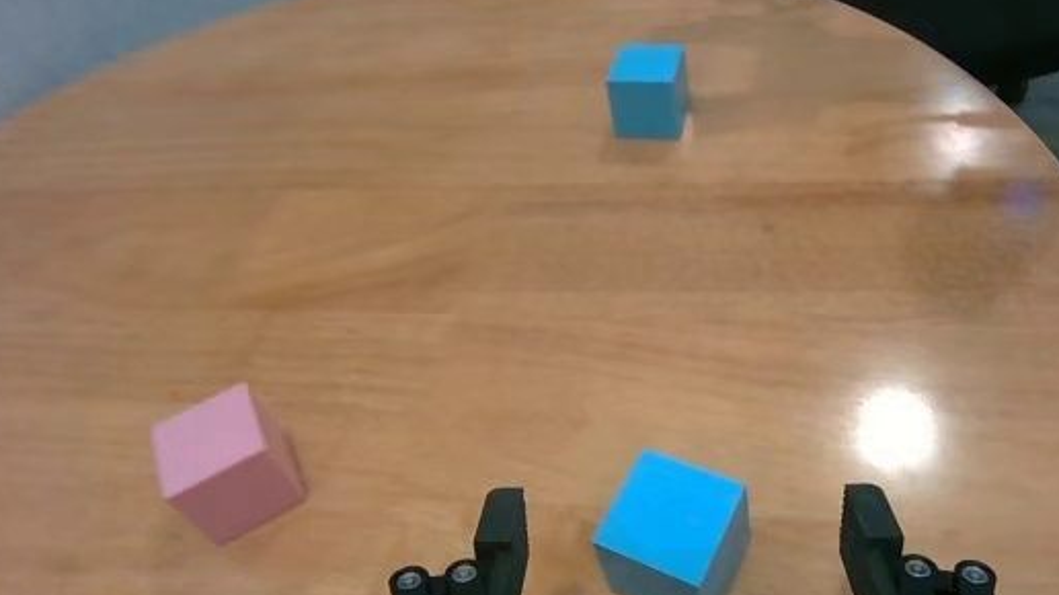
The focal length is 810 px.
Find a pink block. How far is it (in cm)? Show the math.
Position in the image: (228, 470)
Opposite edges: (195, 405), (255, 526)
Apparent size = √((255 − 195)² + (526 − 405)²) = 135 px
Physical size ≈ 4.1 cm
Depth = focal length × physical size ÷ apparent size = 810 × 4.1 ÷ 135 = 24.6 cm
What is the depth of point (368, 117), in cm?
40.2
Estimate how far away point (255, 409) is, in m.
0.24
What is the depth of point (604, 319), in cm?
28.9
